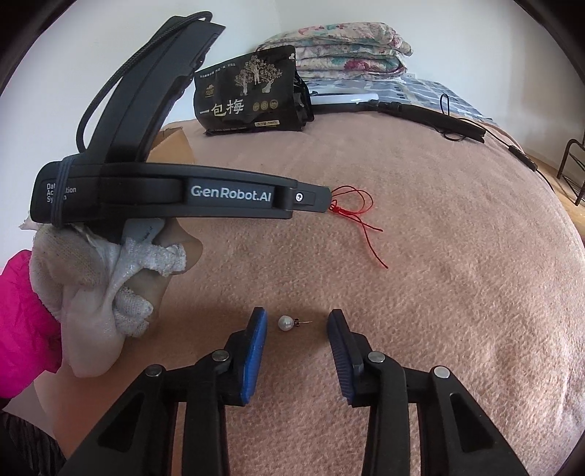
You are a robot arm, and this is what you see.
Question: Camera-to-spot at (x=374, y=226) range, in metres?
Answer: 0.162 m

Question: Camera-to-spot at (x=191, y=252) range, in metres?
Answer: 0.127 m

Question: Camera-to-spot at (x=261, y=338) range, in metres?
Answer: 0.099 m

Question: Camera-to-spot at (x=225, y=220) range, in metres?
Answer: 0.196 m

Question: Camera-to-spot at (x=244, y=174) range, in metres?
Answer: 0.082 m

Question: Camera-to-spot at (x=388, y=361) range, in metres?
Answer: 0.072 m

